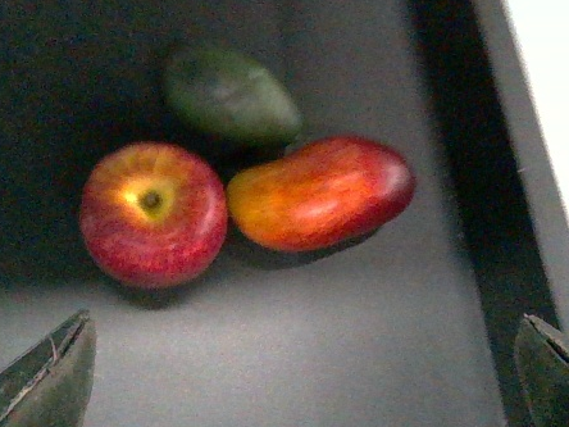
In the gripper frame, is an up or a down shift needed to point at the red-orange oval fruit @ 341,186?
down
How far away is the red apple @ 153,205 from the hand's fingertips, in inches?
6.9in
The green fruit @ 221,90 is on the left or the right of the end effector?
left
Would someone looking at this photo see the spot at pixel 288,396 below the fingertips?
yep
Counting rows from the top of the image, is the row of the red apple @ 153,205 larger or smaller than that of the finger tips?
smaller
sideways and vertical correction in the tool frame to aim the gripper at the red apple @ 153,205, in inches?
left: 2.5in / down: 2.2in
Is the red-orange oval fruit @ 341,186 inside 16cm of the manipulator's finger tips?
nope
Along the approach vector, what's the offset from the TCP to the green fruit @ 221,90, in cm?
22.9cm
